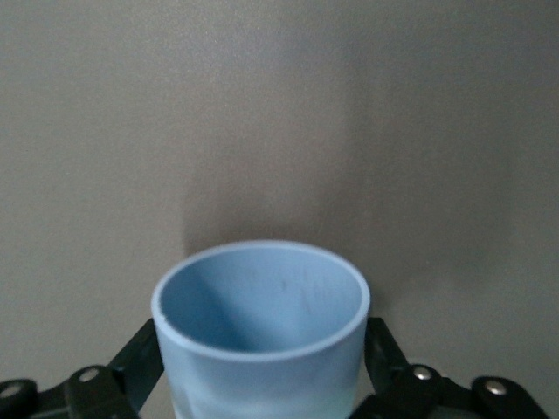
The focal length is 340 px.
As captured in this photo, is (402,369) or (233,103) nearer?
(402,369)

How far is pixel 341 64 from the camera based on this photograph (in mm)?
171

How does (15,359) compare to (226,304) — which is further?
(15,359)

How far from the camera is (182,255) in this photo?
0.182m

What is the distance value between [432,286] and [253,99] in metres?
0.133

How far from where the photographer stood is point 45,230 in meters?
0.187

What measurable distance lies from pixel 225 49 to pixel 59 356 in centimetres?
19.4

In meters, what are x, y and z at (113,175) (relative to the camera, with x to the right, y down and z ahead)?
(-0.091, -0.019, 0.183)

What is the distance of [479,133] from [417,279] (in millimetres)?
79

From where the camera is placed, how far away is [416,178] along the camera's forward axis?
17.0cm

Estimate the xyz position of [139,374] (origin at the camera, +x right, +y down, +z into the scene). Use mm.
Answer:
(-53, 60, 123)

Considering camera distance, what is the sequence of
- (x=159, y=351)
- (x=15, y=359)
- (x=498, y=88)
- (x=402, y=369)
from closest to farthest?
(x=402, y=369) < (x=159, y=351) < (x=498, y=88) < (x=15, y=359)

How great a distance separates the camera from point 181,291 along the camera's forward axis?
0.152 meters

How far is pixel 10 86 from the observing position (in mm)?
185

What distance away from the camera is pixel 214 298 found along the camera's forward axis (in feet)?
0.537

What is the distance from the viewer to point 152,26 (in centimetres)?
17.8

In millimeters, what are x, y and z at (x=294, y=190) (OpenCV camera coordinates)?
(7, -10, 175)

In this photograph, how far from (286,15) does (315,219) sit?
0.106m

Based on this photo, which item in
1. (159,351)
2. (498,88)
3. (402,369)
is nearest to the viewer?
(402,369)

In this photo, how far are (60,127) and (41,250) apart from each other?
0.070 meters

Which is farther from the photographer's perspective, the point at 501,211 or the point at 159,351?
the point at 501,211

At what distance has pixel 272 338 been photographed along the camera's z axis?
17.3 cm

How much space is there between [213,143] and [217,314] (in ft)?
0.287
